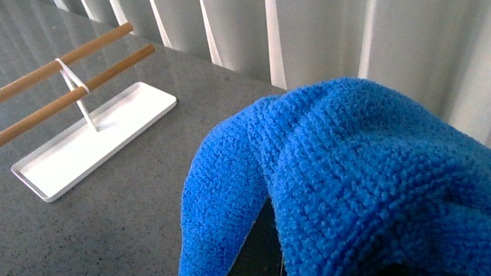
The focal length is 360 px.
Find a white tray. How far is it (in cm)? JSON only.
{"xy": [66, 159], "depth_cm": 54.7}
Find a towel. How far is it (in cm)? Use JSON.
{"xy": [374, 185], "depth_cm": 6.4}
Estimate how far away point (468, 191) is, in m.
0.07
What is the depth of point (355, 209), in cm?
6.3
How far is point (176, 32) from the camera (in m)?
0.76
